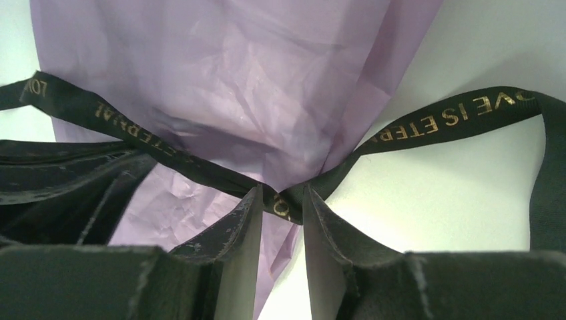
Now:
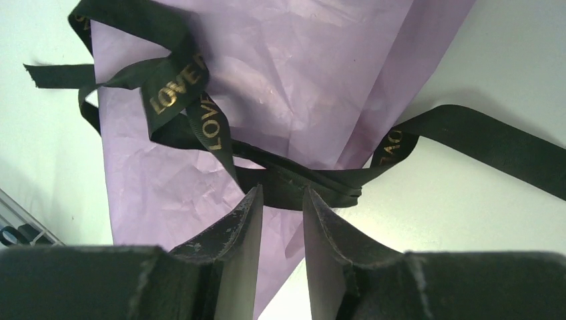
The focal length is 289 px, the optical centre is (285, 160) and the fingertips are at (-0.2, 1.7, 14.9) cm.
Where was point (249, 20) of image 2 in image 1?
[209, 49]
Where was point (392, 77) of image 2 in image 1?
[353, 108]
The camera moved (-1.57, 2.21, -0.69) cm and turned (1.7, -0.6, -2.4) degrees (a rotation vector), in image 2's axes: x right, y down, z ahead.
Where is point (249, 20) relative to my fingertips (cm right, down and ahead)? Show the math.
Match in image 1: (209, 49)
Lens distortion: small
Without the rotation = (209, 49) rotated by (-1.7, 0.6, 2.4) degrees = (218, 56)
Parallax in y = 56 - 20 = 36 px
Pixels from centre = 56 - 160 = -104 px
Depth = (focal length * move down - pixels from centre * move ahead) / parallax = (289 * 2.21 - (-104) * (-0.69)) / 36 = (638.69 - 71.76) / 36 = 566.93 / 36 = 15.7 cm
Right of the camera = (x - centre x) * depth / focal length = (249 - 285) * 15.7 / 289 = -2.0 cm
Down from the camera = (y - centre y) * depth / focal length = (20 - 160) * 15.7 / 289 = -7.6 cm
From the fingertips = (right, down, depth) - fingertips = (-2.0, -7.6, 15.7) - (-0.2, 1.7, 14.9) = (-1.8, -9.3, 0.8) cm
Between the fingers? no
